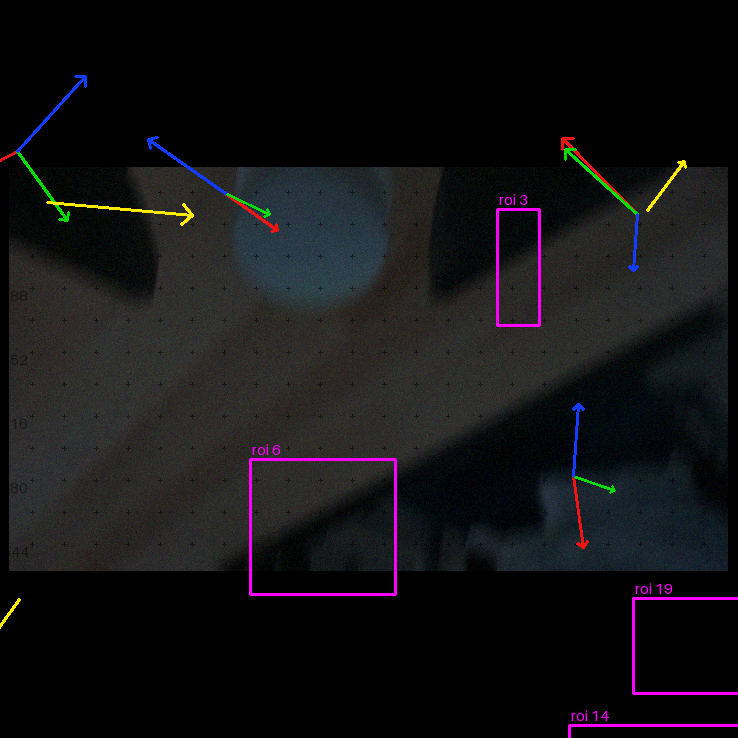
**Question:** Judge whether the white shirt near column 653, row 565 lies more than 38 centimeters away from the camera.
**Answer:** Yes.

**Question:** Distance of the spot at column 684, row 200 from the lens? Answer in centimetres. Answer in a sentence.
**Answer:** The z-distance from the camera to the spot at column 684, row 200 is 18.6 centimeters.

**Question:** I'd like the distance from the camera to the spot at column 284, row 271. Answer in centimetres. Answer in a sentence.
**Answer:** In this image, the depth of the spot at column 284, row 271 is roughly 11.7 centimeters.

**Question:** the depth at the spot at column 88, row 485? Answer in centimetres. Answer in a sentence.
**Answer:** The camera's distance to the spot at column 88, row 485 comes out to 32.2 centimeters.

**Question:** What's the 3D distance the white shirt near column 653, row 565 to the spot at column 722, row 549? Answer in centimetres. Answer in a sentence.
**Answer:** Between the white shirt near column 653, row 565 and the spot at column 722, row 549, the distance is 9.3 centimeters.

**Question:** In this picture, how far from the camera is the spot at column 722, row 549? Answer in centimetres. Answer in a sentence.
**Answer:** The camera is separated from the spot at column 722, row 549 by 74.2 centimeters.

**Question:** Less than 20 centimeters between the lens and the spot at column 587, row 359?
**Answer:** No.

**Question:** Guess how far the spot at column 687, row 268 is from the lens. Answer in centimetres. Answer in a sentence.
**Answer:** Seen from the camera, the spot at column 687, row 268 lies at a depth of 20.8 centimeters.

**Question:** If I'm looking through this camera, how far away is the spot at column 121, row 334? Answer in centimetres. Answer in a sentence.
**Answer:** The distance between the lens and the spot at column 121, row 334 is 22.4 centimeters.

